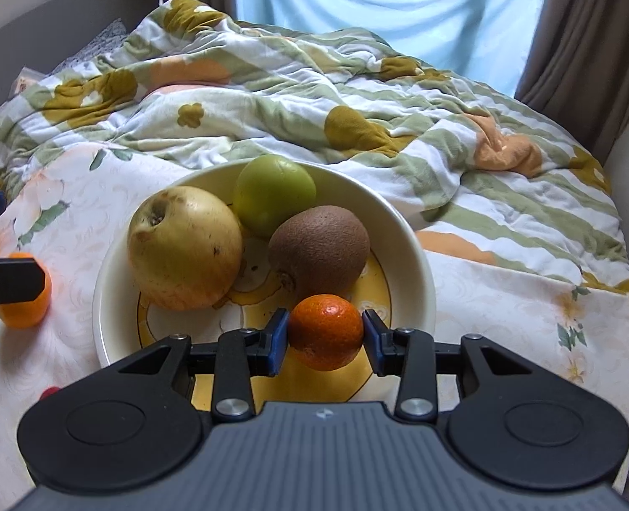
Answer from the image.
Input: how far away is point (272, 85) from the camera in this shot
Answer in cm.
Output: around 69.2 centimeters
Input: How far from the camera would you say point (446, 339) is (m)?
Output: around 0.183 meters
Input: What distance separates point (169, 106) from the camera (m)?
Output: around 0.589 meters
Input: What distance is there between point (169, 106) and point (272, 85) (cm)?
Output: around 26.0 centimeters
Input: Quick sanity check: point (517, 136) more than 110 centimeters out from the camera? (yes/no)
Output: no
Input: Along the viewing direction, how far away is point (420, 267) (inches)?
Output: around 6.8 inches
